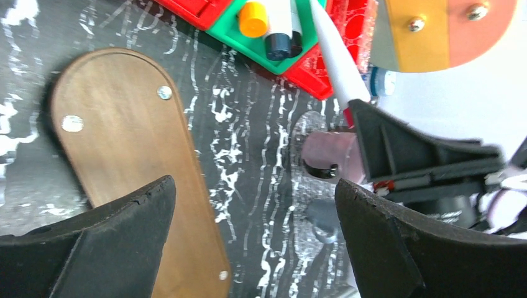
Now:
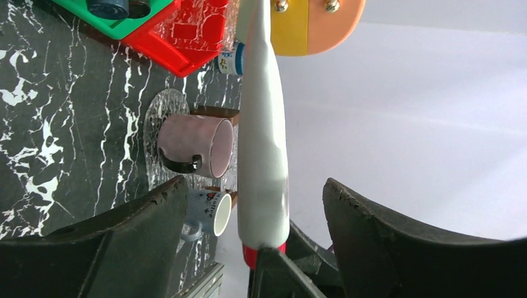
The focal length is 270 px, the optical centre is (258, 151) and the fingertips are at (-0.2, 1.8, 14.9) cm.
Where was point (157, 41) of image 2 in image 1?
[305, 72]
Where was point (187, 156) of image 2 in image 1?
[326, 164]
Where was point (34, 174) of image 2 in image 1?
[226, 167]
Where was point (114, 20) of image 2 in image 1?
[279, 61]
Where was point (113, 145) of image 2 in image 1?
[270, 154]
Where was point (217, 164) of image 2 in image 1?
[352, 175]
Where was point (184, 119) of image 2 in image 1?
[323, 135]
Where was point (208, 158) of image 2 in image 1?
[344, 168]
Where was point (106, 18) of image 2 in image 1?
[275, 60]
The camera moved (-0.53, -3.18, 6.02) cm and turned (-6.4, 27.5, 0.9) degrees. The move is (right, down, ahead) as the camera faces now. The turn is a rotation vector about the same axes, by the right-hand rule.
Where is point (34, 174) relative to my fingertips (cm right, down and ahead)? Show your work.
Match in image 1: (226, 167)
Lens distortion: too large to triangulate
Depth ≈ 22.2 cm
Right of the camera ≈ -18.8 cm
Down from the camera ≈ 1.9 cm
Offset = (right, down, depth) - fingertips = (-18.8, 1.9, 22.2) - (-0.2, 1.8, 14.9) = (-18.6, 0.1, 7.3) cm
Would closing now pinch that exact spot? no
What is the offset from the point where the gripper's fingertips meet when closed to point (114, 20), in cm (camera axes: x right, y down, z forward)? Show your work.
Match in image 1: (279, 61)
Lens distortion: small, but the point shifts too little to triangulate reliably
Depth ≈ 22.7 cm
Right of the camera ≈ -12.3 cm
Down from the camera ≈ -11.2 cm
Offset = (right, down, depth) - fingertips = (-12.3, -11.2, 22.7) - (-0.2, 1.8, 14.9) = (-12.1, -13.0, 7.8) cm
Would closing now pinch that exact spot? no
